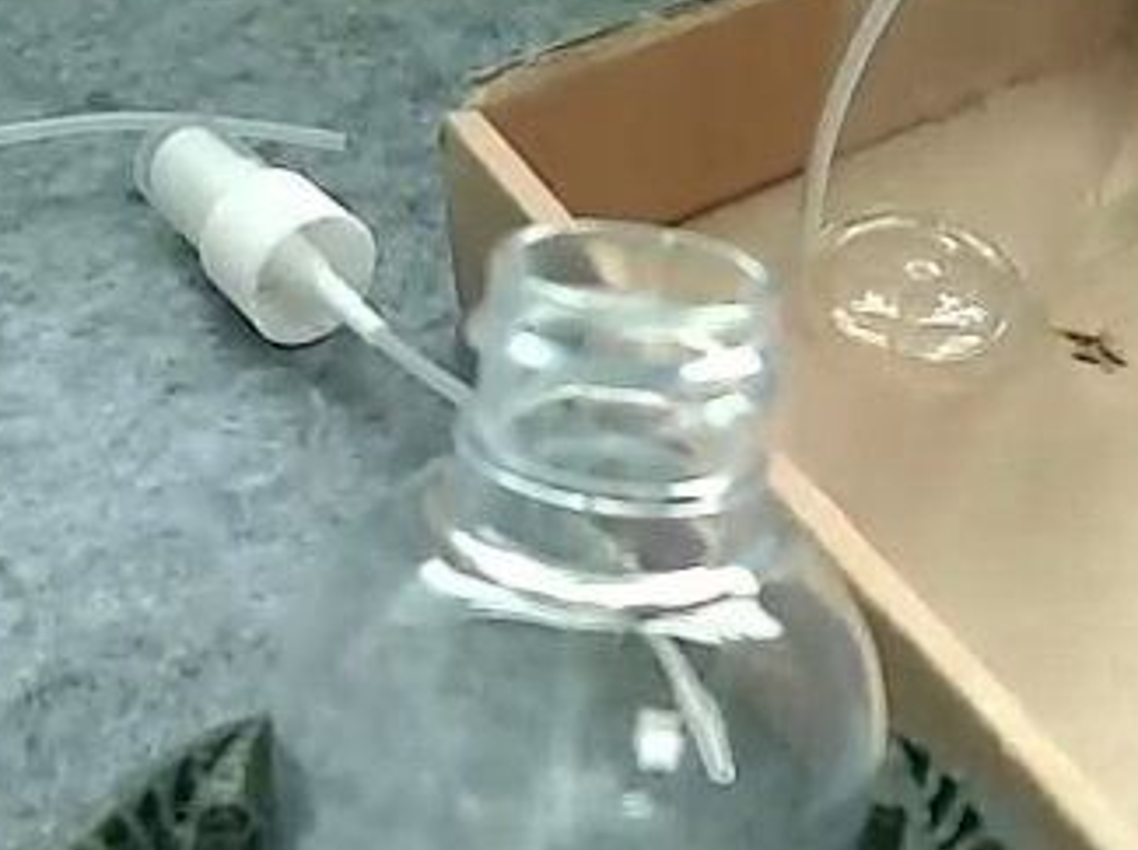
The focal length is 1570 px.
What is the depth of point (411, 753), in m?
0.108
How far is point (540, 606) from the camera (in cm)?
10.6
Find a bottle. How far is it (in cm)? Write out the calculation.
Pixel: (583, 701)
Endpoints: (280, 753), (874, 780)
Span in pixels = √((874 − 280)² + (780 − 753)²) = 595 px
Physical span ≈ 4.3 cm
Depth = focal length × physical span ÷ span in pixels = 1570 × 4.3 ÷ 595 = 11.3 cm
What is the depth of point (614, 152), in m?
0.245
